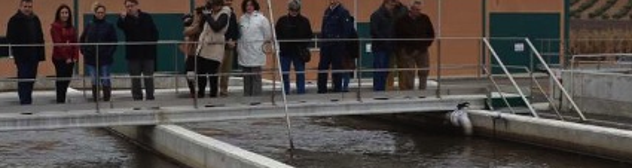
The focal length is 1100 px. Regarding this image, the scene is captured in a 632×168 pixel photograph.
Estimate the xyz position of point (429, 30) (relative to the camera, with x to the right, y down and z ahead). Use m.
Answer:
(1.57, -0.74, 15.44)

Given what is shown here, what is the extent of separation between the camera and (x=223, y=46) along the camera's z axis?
45.9 ft

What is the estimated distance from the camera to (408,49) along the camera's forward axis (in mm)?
15622

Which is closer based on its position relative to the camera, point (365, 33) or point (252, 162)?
point (252, 162)

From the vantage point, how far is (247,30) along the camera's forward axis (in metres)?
14.3

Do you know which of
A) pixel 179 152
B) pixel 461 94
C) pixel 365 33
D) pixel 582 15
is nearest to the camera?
pixel 179 152

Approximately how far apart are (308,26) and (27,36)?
3814 millimetres

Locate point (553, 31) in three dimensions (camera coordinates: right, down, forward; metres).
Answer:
(6.82, -1.50, 32.12)

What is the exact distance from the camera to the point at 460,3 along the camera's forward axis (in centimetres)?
3080

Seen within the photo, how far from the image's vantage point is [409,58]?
15.7 metres

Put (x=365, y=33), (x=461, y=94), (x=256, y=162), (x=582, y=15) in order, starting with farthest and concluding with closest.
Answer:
(x=582, y=15), (x=365, y=33), (x=461, y=94), (x=256, y=162)

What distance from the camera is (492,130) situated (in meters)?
15.9

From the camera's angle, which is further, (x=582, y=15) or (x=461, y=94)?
(x=582, y=15)

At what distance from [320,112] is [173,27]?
14086mm

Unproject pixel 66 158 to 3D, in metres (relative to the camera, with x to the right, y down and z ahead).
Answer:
(-3.30, 0.98, 14.39)

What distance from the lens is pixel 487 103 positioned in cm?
1661

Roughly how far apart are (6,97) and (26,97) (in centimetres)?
263

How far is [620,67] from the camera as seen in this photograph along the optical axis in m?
28.9

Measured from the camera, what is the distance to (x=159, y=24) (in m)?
27.7

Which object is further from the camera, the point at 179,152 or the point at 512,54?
the point at 512,54

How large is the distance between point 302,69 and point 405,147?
70.6 inches

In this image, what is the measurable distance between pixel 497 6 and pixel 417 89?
16102mm

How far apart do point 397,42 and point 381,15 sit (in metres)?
0.44
